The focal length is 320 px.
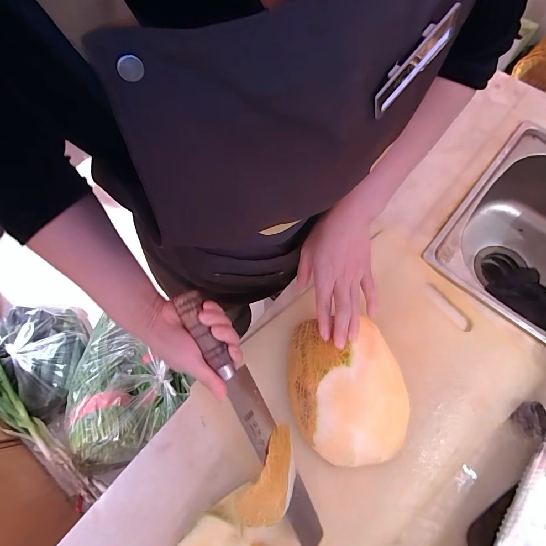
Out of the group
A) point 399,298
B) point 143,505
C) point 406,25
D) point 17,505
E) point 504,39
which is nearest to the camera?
point 406,25

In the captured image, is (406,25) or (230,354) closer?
(406,25)

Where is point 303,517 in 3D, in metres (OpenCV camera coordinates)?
(0.034, 0.277, 0.366)

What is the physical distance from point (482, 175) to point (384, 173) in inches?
12.72

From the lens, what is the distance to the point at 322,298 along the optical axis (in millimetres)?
390

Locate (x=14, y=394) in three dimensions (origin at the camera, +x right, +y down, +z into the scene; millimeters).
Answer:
(-852, 400, 1051)

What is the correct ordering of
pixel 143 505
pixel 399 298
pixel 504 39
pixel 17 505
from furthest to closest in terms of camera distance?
1. pixel 17 505
2. pixel 399 298
3. pixel 143 505
4. pixel 504 39

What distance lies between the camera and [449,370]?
1.483 feet

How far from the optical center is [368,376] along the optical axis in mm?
387

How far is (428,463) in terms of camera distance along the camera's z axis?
410 millimetres

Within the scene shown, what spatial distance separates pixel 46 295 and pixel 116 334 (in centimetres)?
62.8

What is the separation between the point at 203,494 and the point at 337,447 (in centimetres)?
18.0

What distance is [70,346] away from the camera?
3.679 feet

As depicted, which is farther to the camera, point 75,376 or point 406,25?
point 75,376

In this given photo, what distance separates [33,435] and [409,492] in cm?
117.1

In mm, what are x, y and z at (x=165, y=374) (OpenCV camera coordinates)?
(-347, 328, 1039)

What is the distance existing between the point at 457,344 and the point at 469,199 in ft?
0.823

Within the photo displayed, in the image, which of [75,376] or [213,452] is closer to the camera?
[213,452]

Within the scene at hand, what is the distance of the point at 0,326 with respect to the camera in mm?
1114

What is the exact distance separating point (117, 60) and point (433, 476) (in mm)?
516

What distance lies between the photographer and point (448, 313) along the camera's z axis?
1.590 ft

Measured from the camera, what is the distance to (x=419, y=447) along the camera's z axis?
16.37 inches

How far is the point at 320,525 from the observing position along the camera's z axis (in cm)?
37.9
